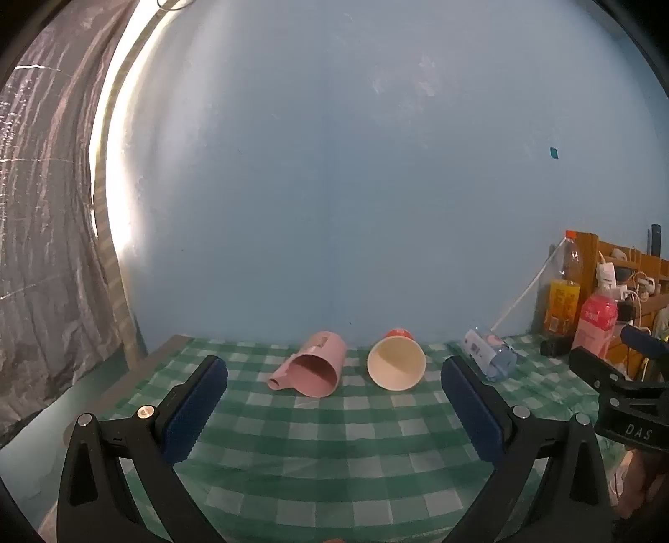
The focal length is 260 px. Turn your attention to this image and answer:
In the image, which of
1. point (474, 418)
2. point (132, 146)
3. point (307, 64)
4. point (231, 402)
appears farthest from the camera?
point (132, 146)

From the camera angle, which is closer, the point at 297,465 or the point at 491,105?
the point at 297,465

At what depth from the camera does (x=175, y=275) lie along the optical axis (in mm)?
483

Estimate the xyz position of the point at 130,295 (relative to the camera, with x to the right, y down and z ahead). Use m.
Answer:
(-0.505, 0.036, 0.496)

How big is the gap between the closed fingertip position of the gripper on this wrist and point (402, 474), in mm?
190

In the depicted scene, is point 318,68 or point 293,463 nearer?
point 293,463

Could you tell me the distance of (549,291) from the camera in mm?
471

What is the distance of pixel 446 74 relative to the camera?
376mm

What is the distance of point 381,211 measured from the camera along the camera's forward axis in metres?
0.450

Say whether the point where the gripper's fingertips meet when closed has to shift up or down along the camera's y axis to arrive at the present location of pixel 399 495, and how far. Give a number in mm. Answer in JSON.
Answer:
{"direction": "down", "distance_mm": 168}

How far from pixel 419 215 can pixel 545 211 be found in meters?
0.345

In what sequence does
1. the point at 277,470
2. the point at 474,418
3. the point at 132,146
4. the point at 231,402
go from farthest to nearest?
the point at 132,146, the point at 231,402, the point at 277,470, the point at 474,418

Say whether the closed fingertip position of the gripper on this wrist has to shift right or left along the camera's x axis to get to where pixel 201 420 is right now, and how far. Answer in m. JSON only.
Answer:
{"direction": "left", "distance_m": 0.048}

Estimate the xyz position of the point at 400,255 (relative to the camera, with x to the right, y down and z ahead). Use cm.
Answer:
(12.7, -4.9, 46.7)

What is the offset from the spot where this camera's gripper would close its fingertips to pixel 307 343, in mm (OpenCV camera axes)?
(-36, 57, 245)

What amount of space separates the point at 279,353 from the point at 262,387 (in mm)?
111

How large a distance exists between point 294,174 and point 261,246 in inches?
5.86

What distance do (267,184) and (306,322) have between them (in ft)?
0.902

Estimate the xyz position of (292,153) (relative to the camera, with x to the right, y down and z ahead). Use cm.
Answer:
(-7.3, -23.7, 42.9)

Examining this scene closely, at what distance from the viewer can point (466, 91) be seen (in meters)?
0.384

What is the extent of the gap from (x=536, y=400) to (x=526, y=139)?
0.550 metres

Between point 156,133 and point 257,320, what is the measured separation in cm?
49.7

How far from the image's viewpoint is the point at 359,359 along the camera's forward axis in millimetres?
448

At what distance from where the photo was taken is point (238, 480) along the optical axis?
18.5 cm

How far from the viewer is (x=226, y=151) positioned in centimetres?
42.8

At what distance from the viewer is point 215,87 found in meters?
0.391

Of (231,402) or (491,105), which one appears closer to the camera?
(231,402)
